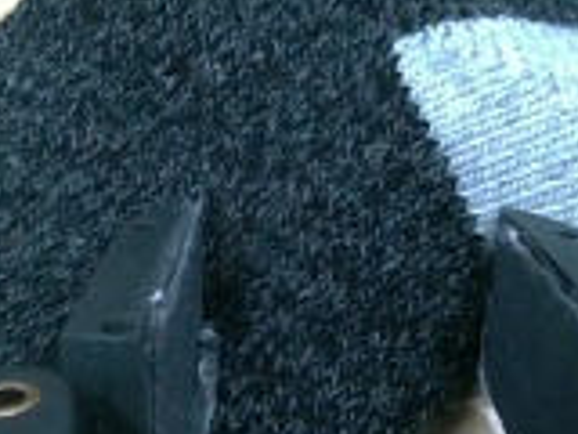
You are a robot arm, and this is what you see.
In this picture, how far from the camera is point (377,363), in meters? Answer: Point (377,363) sits about 0.094 meters away.
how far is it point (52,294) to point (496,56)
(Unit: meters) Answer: Best guess: 0.075 meters.
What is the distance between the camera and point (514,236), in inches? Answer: I'd say 3.7 inches.
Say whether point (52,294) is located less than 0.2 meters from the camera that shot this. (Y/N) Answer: Y
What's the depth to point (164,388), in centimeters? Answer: It's roughly 7.3 centimeters from the lens.
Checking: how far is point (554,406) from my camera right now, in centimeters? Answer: Maybe 7.9 centimeters.
